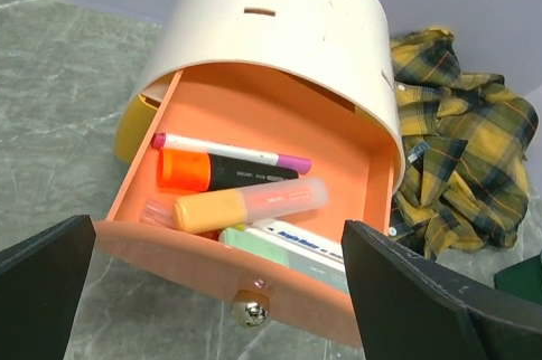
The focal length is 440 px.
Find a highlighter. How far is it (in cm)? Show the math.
Location: (206, 211)
Edge pixels: (247, 187), (253, 220)
Apparent size = √((253 − 247)² + (220 − 187)²) = 34 px
Real size ≈ 2.2 cm
Depth = focal length × real size / apparent size = 440 × 2.2 / 34 = 28.5 cm
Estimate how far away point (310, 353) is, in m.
0.47
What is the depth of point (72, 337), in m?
0.38
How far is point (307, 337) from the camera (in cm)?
48.3
